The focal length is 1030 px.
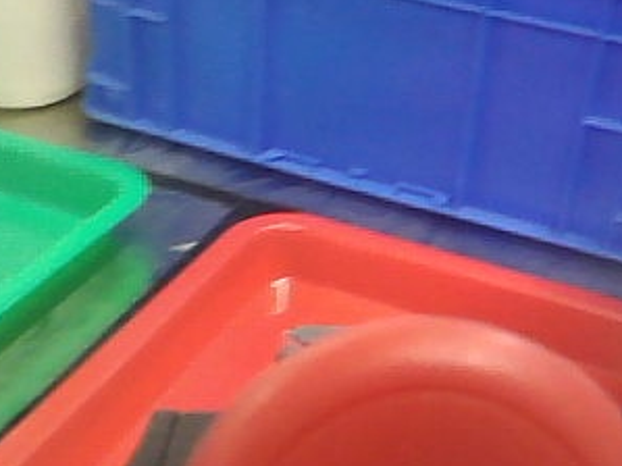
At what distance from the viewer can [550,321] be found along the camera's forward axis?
50.4 cm

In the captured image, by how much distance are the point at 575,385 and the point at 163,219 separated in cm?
53.8

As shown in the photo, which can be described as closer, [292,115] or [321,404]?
[321,404]

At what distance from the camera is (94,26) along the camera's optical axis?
2.212 feet

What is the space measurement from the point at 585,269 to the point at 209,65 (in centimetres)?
26.3

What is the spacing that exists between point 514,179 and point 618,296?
0.090 metres

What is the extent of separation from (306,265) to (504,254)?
12.2 cm

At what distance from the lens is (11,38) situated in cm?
68.4

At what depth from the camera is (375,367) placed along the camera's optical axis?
8.3cm

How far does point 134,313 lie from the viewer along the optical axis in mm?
535

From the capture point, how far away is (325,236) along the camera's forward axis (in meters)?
0.545

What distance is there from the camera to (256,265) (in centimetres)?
54.3

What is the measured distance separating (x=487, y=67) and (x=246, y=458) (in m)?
0.507

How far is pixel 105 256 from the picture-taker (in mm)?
570

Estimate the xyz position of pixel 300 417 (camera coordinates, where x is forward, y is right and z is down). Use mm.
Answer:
(82, -1, 15)

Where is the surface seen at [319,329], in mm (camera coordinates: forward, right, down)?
(502, 4, 47)

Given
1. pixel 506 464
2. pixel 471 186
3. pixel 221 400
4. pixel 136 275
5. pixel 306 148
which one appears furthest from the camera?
pixel 306 148

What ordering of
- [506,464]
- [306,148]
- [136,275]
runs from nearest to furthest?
[506,464] → [136,275] → [306,148]

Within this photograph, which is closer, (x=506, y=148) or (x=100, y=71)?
(x=506, y=148)

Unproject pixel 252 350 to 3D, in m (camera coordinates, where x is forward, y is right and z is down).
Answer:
(0.507, -0.028, 0.058)

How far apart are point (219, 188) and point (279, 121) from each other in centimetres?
5.6

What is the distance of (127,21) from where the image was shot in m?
0.659

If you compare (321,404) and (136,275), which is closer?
(321,404)
